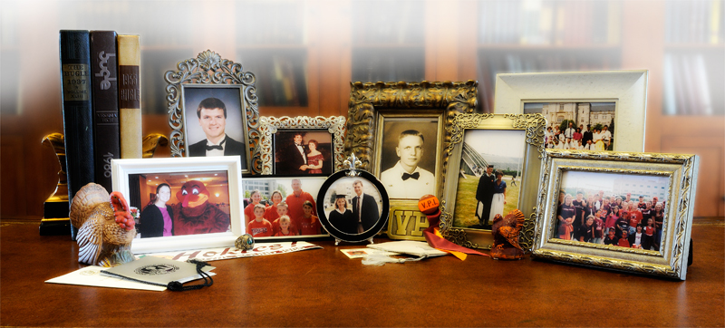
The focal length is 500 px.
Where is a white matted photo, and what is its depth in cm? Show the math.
Position in the image: (579, 97)
Opposite edges: (496, 86), (644, 110)
Size in the image = √((644 − 496)² + (110 − 86)²) = 150 px
True size ≈ 23.5 cm
Distance from the camera = focal length × true size ÷ size in the image = 500 × 23.5 ÷ 150 = 78.3 cm
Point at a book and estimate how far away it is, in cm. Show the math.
Position in the image: (77, 110)
Opposite edges: (73, 30), (73, 238)
Size in the image = 238 − 30 = 208 px
True size ≈ 31.5 cm
Distance from the camera = focal length × true size ÷ size in the image = 500 × 31.5 ÷ 208 = 75.7 cm
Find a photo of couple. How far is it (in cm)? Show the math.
Position in the image: (488, 177)
Opposite edges: (472, 228), (503, 130)
Size in the image = √((503 − 472)² + (228 − 130)²) = 103 px
True size ≈ 15.1 cm
Distance from the camera = focal length × true size ÷ size in the image = 500 × 15.1 ÷ 103 = 73.3 cm
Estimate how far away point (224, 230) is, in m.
0.749
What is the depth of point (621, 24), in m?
0.930
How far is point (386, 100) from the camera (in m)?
0.831
